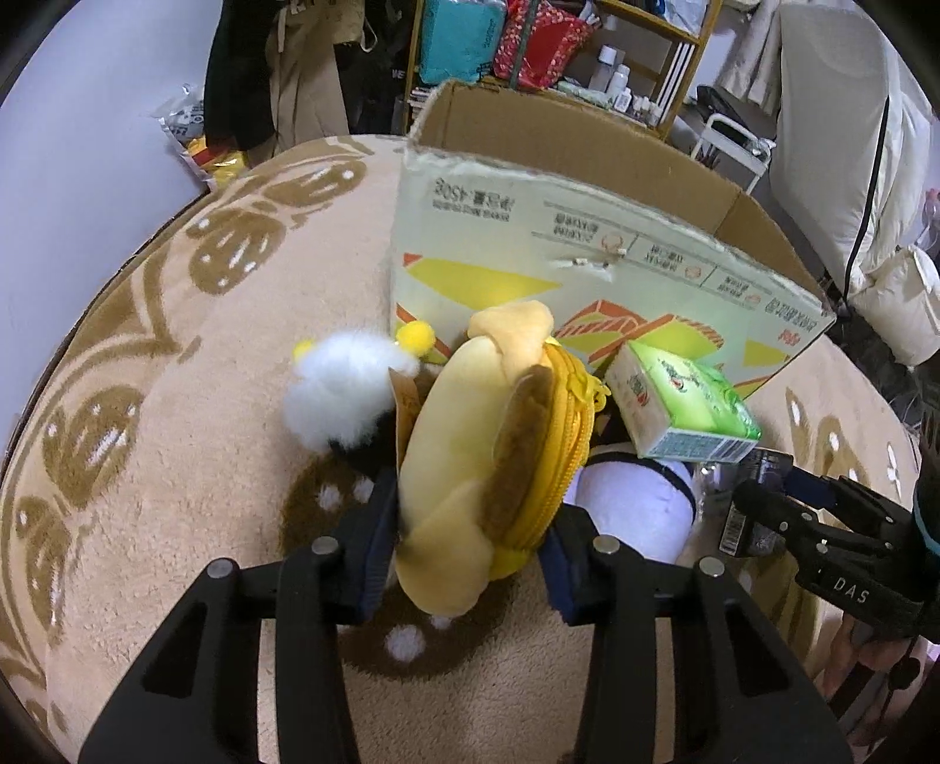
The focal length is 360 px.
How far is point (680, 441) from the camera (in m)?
0.13
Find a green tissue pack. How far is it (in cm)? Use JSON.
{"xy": [680, 409], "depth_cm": 12.3}
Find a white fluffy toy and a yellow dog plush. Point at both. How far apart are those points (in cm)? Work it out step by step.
White fluffy toy: pixel (341, 394), depth: about 12.6 cm
Yellow dog plush: pixel (497, 446), depth: about 8.8 cm
Gap across the image: about 5.4 cm
Depth gap = 12.6 - 8.8 = 3.8 cm
Total distance = sqrt(gap across the image^2 + depth gap^2) = sqrt(5.4^2 + 3.8^2) = 6.6 cm
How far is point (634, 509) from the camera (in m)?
0.13
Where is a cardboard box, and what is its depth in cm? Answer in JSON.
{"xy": [527, 197], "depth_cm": 10.1}
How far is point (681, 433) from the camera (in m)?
0.12
